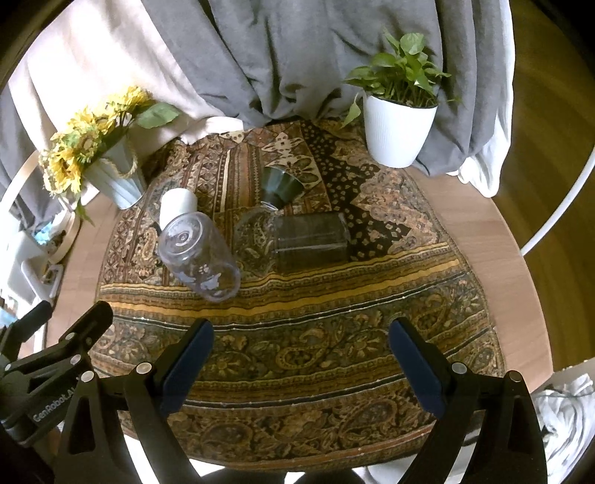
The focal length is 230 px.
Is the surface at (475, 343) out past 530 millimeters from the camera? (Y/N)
N
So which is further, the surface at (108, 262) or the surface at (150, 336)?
the surface at (108, 262)
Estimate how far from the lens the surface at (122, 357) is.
253 millimeters
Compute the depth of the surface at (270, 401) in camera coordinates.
226 millimeters
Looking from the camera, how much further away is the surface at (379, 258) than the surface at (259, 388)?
80 millimeters
